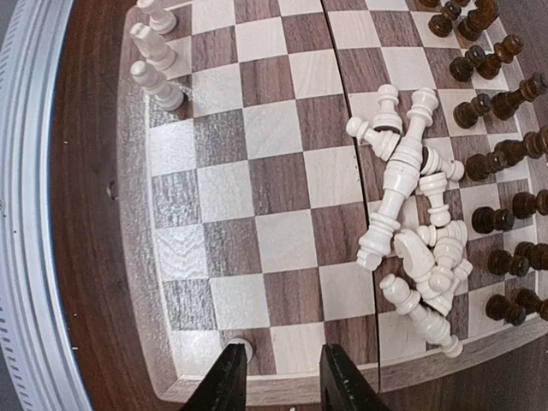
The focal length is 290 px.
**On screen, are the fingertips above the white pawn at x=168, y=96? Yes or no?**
No

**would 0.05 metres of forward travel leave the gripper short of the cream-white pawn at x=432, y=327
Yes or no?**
No

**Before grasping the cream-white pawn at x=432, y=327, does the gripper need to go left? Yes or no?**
No

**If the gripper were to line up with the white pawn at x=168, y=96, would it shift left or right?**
left

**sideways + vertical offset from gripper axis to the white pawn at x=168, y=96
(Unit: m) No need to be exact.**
0.06 to the left, 0.08 up

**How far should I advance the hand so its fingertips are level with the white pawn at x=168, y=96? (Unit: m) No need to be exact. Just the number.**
0.10

